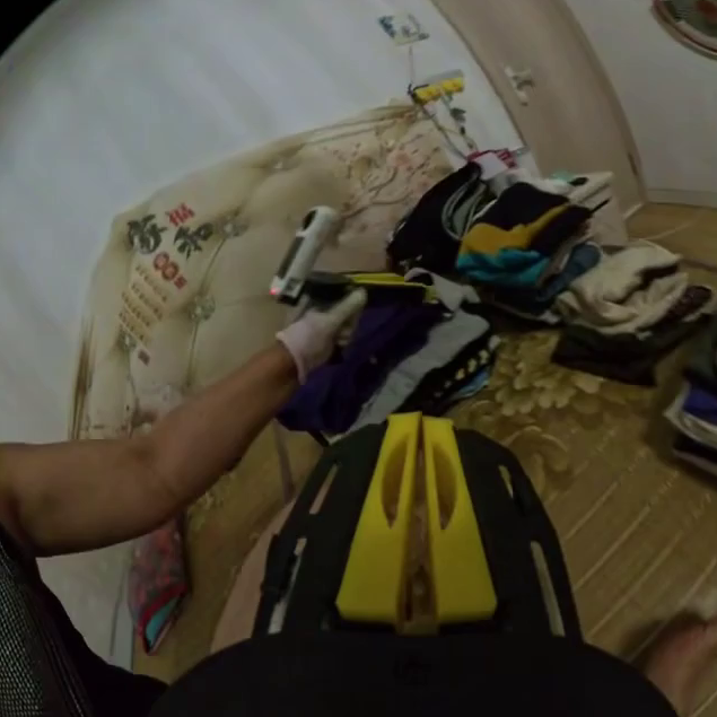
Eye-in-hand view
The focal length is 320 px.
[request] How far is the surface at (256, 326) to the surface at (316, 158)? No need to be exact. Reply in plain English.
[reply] That's roughly 25 inches.
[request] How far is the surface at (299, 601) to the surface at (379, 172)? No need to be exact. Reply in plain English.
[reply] That's roughly 53 inches.
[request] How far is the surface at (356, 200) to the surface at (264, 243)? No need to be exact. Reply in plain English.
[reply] That's roughly 14 inches.
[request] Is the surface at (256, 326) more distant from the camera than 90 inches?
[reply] no
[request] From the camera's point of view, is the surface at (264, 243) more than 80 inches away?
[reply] no
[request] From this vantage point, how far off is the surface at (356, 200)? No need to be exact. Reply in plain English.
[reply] Roughly 45 inches.
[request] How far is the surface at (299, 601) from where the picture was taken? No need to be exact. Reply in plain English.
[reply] Roughly 2 inches.
